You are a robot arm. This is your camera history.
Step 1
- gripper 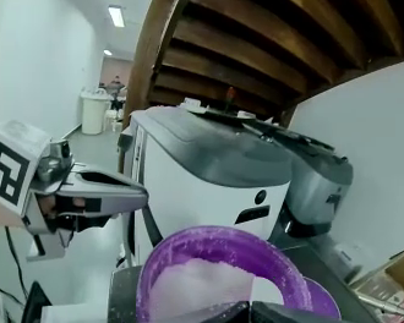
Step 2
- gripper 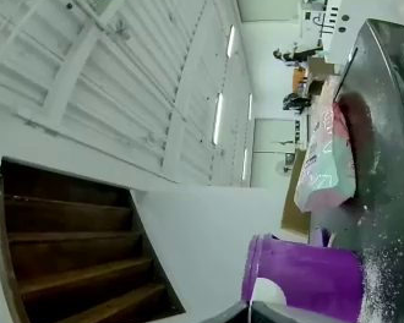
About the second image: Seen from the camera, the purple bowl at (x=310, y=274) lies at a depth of 0.18 meters.
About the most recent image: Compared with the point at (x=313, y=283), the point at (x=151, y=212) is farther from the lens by 1.72 meters.
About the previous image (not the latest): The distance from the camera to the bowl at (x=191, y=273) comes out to 0.20 meters.
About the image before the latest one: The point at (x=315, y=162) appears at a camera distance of 0.84 meters.
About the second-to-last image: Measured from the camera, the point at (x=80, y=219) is 0.22 meters away.
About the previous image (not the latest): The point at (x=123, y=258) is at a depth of 1.12 meters.
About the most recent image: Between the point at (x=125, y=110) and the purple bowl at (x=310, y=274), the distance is 2.34 meters.
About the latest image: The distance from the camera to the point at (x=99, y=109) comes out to 1.85 meters.
